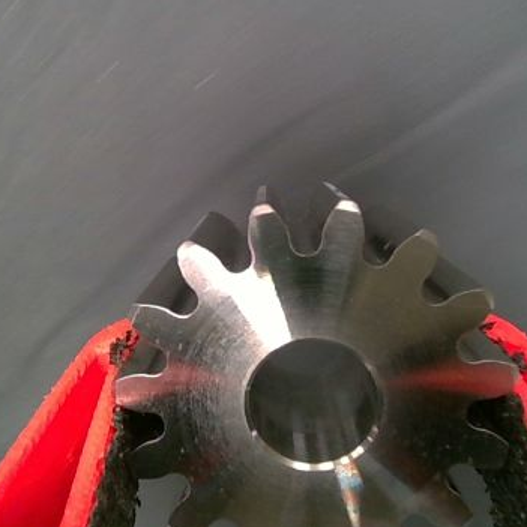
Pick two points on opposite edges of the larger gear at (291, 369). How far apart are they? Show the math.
True span ≈ 4.2 cm
Endpoints: (164, 369), (514, 369)
Apparent span = 514 − 164 = 350 px
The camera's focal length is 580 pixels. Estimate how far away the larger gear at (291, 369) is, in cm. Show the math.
Depth = focal length × true span / apparent span = 580 × 4.2 / 350 = 7.0 cm
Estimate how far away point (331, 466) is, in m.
0.069
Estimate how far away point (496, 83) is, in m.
0.147
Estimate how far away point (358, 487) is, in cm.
6.9
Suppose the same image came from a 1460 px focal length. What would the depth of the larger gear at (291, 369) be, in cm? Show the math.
Depth = focal length × true span / apparent span = 1460 × 4.2 / 350 = 17.5 cm
